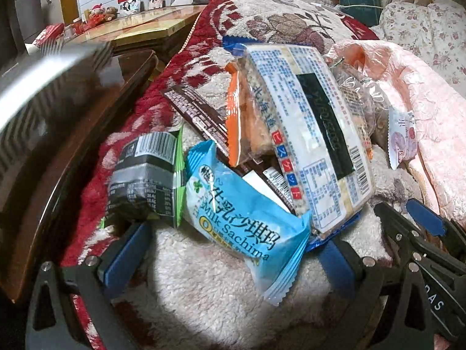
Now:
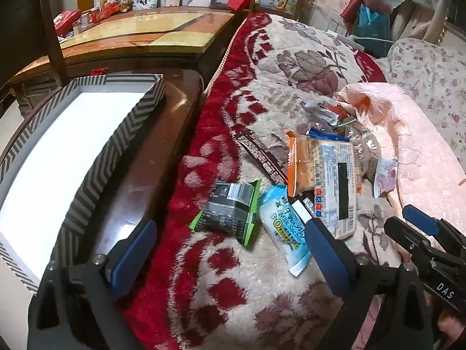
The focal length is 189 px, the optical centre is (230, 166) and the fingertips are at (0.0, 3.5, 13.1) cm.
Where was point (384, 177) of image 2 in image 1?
[401, 136]
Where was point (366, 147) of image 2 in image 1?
[367, 94]
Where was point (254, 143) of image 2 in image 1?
[185, 96]
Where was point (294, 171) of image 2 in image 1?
[238, 121]
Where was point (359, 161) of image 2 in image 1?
[361, 109]
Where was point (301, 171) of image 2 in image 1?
[251, 119]
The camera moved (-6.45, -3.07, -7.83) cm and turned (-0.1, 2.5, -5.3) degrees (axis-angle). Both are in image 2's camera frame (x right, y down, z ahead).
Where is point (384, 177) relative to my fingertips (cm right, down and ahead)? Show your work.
In image 1: (401, 136)
Lens distortion: too large to triangulate
Depth by eye ≈ 21.4 cm
Right of the camera ≈ 23.3 cm
Down from the camera ≈ 1.6 cm
From the fingertips = (right, down, depth) - fingertips = (23.3, 1.6, 21.4) - (0.0, 3.5, 13.1) = (23.3, -1.9, 8.3) cm
Would closing now pinch that exact spot? no
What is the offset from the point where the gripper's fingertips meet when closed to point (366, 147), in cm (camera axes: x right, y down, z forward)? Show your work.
In image 1: (367, 94)
Lens distortion: too large to triangulate
Depth by eye ≈ 22.3 cm
Right of the camera ≈ 19.9 cm
Down from the camera ≈ -2.8 cm
From the fingertips = (right, down, depth) - fingertips = (19.9, -2.8, 22.3) - (0.0, 3.5, 13.1) = (19.9, -6.3, 9.2) cm
Would closing now pinch that exact spot? no
